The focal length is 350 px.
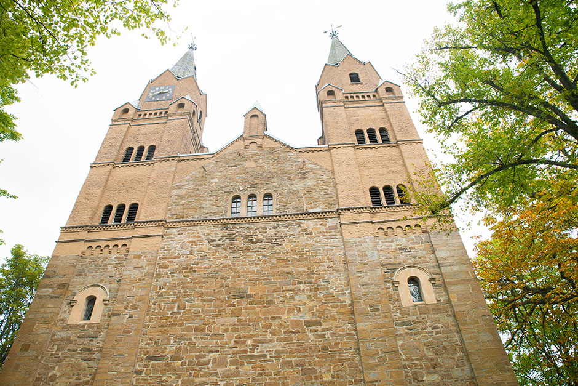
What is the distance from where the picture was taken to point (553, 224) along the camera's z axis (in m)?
11.0

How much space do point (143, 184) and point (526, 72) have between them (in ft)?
51.1

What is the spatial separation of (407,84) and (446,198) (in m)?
5.31

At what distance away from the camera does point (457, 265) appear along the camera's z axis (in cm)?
1246

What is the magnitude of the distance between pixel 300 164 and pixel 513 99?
348 inches

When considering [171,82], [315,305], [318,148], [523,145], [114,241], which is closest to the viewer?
[523,145]

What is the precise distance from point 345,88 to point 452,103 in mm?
9481

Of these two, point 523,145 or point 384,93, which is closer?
point 523,145

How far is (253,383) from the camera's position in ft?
35.2

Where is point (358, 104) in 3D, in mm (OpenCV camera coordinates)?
(3838, -4913, 19422)

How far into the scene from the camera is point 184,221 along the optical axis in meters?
14.7

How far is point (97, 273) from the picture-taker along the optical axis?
13.6 m

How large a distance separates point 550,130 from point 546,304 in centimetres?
541

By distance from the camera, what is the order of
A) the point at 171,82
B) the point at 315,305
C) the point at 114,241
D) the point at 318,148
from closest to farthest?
the point at 315,305 → the point at 114,241 → the point at 318,148 → the point at 171,82

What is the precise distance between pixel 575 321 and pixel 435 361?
18.2 feet

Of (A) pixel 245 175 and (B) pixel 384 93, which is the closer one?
(A) pixel 245 175

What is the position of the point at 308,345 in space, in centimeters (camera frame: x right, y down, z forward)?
(63, 492, 1133)

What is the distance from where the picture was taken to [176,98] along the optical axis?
72.0 ft

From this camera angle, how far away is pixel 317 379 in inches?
421

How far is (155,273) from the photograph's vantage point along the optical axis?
43.6 ft

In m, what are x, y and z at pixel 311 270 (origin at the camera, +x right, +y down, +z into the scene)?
(0.83, 2.86, 12.91)

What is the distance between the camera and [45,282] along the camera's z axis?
13320mm

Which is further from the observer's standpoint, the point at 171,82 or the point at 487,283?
the point at 171,82
